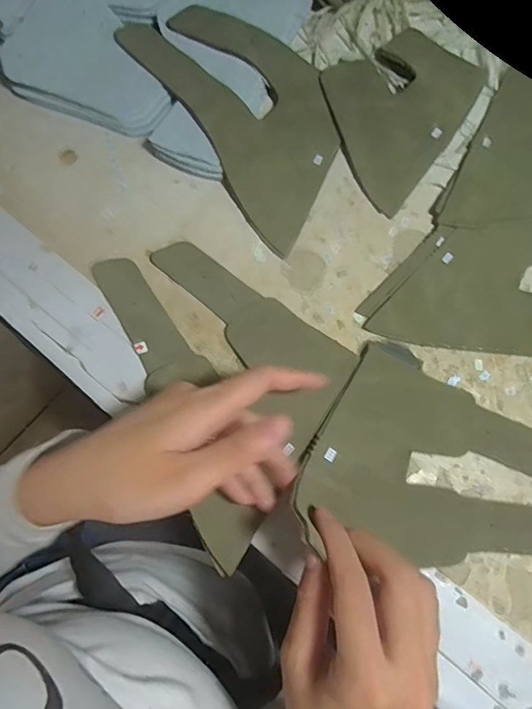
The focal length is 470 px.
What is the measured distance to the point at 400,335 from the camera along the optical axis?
0.319m

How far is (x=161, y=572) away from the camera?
362 mm

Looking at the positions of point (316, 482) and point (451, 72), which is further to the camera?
point (451, 72)

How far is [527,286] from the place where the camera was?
33.0 cm

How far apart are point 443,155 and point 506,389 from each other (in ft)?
0.598

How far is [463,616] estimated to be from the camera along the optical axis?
276 mm

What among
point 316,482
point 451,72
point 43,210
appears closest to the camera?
point 316,482

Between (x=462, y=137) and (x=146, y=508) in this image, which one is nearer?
(x=146, y=508)

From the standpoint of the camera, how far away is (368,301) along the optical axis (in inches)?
12.76

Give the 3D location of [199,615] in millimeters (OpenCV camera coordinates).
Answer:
(-48, 189, 338)

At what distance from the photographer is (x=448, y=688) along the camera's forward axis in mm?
266

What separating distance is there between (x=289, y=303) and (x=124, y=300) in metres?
0.113

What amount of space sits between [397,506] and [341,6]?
0.389m

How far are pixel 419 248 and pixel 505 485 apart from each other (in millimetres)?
170

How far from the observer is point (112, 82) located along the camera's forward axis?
348mm

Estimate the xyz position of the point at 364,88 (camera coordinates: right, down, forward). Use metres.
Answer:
(0.078, -0.211, 0.369)

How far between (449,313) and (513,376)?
60mm

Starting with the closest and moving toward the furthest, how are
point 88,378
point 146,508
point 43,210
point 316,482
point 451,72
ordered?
1. point 146,508
2. point 316,482
3. point 88,378
4. point 43,210
5. point 451,72

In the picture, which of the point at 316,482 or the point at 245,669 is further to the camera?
the point at 245,669

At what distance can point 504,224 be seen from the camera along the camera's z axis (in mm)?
337

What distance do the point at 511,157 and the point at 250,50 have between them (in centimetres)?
21.3

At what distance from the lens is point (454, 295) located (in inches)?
12.79

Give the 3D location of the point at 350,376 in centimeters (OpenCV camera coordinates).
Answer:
(5.5, 1.4, 30.6)
